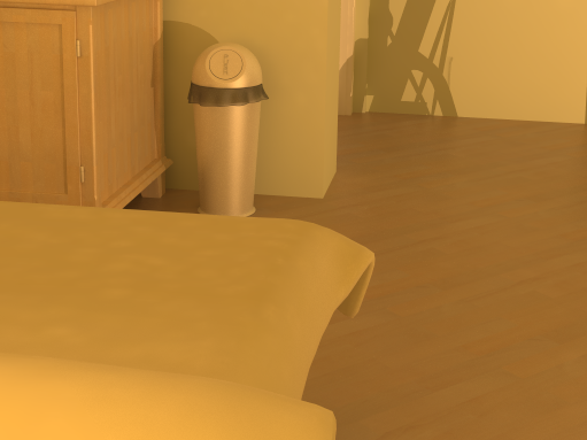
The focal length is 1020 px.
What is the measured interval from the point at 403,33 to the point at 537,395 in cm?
273

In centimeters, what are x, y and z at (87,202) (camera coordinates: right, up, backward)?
(-55, 5, -280)

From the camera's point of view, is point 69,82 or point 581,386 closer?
point 581,386

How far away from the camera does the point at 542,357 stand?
2.28 metres

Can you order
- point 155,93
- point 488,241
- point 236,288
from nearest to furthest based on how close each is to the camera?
1. point 236,288
2. point 488,241
3. point 155,93

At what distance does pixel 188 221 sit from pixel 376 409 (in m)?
0.57

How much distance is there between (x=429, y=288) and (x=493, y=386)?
54 cm

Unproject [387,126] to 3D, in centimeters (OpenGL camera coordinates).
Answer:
(41, 41, -442)

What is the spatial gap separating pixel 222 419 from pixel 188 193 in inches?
94.0

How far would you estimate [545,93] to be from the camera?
4.54 meters

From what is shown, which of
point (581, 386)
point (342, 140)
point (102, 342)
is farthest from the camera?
point (342, 140)

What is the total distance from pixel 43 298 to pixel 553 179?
8.35 feet

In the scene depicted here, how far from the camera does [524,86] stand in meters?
4.55

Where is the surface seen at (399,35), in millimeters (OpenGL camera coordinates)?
(480, 841, -4570)

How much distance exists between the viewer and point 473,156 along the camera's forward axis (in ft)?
13.0

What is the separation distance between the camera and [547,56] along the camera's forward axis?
4.49m

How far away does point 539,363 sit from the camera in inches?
88.7

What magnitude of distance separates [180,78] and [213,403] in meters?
2.37

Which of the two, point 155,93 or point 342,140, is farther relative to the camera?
point 342,140

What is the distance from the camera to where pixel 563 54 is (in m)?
4.47

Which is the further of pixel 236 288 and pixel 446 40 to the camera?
pixel 446 40

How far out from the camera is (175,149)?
3434 mm

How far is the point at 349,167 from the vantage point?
3778 mm
